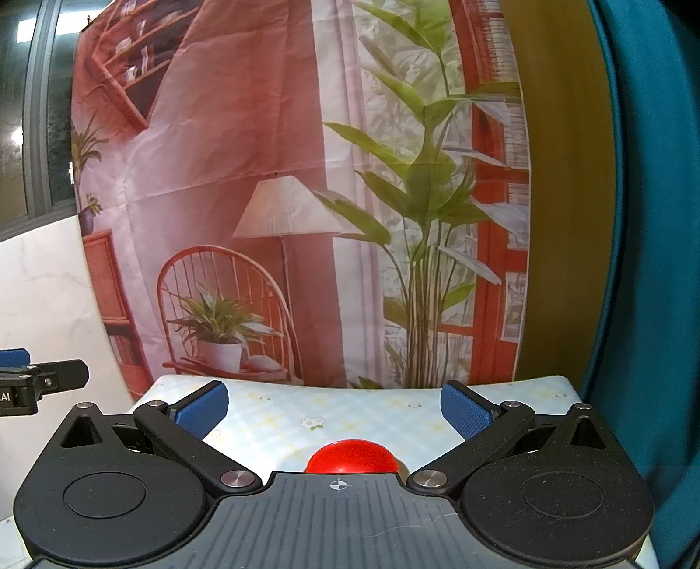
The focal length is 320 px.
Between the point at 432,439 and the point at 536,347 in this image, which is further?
the point at 536,347

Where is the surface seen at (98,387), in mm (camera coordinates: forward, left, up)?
(953, 897, -328)

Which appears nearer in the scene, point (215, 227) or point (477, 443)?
point (477, 443)

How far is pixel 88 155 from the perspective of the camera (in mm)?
729

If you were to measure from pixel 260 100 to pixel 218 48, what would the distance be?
7.80 inches

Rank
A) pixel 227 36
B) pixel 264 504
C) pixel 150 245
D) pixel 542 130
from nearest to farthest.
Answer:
pixel 264 504, pixel 542 130, pixel 227 36, pixel 150 245

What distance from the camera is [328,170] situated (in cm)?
60.5

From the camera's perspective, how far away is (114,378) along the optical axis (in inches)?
40.11

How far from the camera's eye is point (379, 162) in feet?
1.891

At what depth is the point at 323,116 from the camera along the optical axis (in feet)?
1.857

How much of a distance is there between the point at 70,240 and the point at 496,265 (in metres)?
1.288

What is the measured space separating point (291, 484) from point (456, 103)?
64.3cm

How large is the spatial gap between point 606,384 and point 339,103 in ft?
2.694

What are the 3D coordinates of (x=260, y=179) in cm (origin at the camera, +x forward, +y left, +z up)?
(64.3, 15.9, 25.6)

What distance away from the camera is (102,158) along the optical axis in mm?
721

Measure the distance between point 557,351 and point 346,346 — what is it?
1.665 feet

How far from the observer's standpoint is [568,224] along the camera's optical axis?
20.66 inches

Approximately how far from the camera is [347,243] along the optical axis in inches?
25.65

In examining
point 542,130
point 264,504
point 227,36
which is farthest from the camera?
point 227,36

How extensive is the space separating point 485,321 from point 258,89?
69.2 centimetres

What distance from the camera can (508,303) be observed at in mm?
607

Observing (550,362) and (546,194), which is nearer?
(546,194)

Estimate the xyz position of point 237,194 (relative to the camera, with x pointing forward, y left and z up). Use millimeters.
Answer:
(667, 217, 235)
